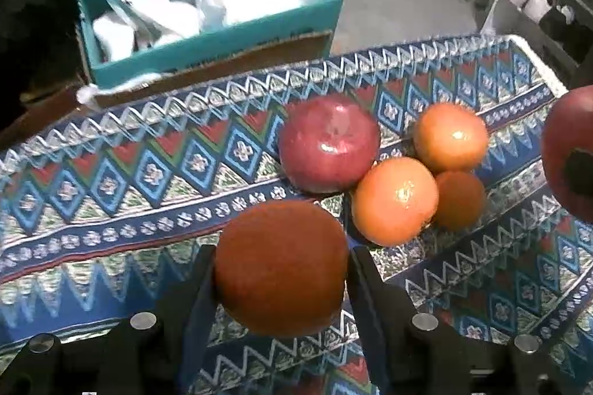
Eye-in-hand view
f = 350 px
Q: What width must the gripper clear to close on the red apple at pixel <330, 139>, in cm?
A: 7.0
Q: What is the distance between the camera and the cloth at pixel <67, 235>, in cm?
A: 21.3
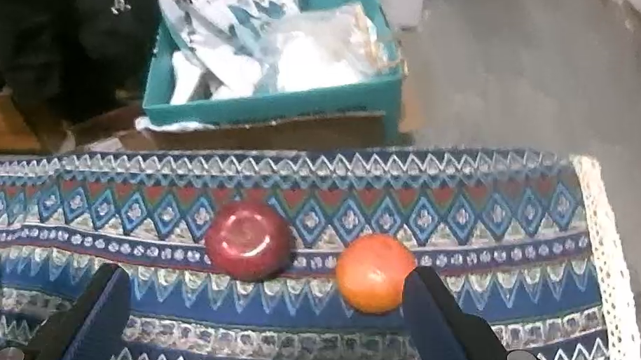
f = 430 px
Q: What width must the gripper clear to close on the apple at pixel <249, 240>, in cm?
A: 7.1
Q: What is the distance between the camera and the apple at pixel <249, 240>, in cm?
A: 34.2
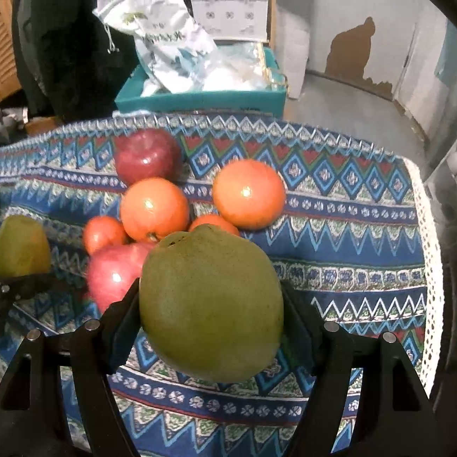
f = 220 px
Q: What is the distance between the camera and the dark red apple at pixel <149, 153>, in cm?
A: 18.7
